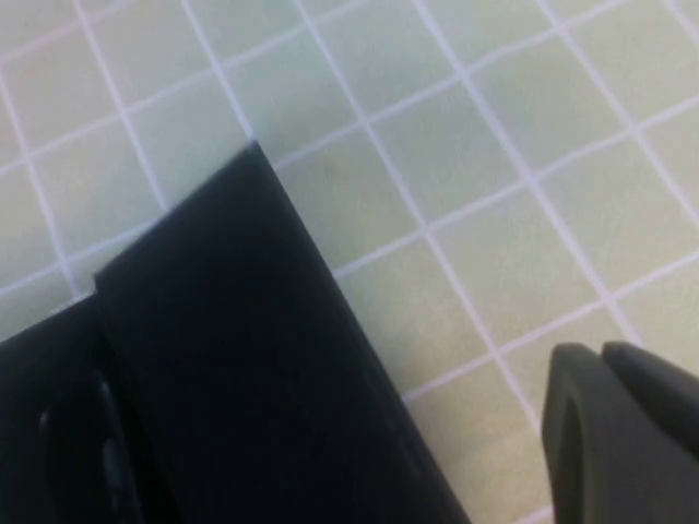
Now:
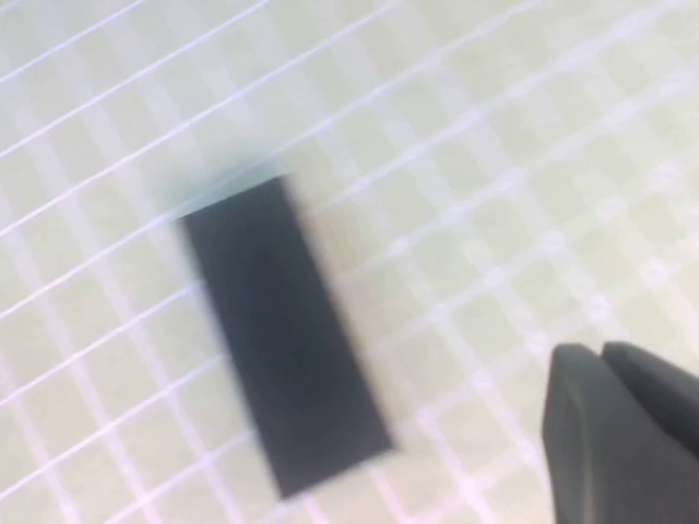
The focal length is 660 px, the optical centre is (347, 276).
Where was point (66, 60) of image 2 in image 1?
out of view
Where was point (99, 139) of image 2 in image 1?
out of view
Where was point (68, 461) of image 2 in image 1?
out of view
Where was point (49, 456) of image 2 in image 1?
out of view
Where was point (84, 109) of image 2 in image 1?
out of view
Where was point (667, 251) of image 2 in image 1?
out of view
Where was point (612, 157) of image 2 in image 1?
out of view
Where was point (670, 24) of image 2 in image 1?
out of view
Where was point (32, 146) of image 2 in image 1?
out of view
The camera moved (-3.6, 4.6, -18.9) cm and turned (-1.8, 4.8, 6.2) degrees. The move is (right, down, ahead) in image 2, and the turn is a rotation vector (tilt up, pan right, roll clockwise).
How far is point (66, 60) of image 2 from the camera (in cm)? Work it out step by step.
In image 1: out of view, so can't triangulate
Estimated depth ≈ 48.0 cm
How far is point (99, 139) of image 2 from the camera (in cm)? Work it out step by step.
In image 1: out of view, so can't triangulate
Estimated depth ≈ 46.3 cm
